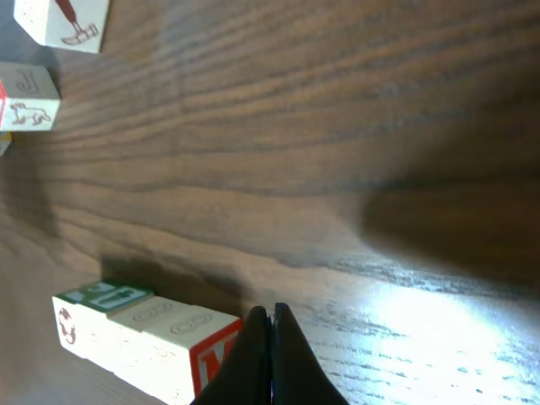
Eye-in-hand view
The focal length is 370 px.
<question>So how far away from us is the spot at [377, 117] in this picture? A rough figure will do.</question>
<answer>11cm</answer>
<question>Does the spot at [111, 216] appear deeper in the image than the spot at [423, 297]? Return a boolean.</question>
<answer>true</answer>
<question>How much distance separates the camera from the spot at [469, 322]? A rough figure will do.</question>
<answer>10cm</answer>
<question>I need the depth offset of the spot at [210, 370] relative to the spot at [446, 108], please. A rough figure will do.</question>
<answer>4cm</answer>
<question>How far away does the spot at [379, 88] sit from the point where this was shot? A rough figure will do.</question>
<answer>11cm</answer>
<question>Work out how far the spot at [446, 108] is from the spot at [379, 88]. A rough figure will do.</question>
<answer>2cm</answer>
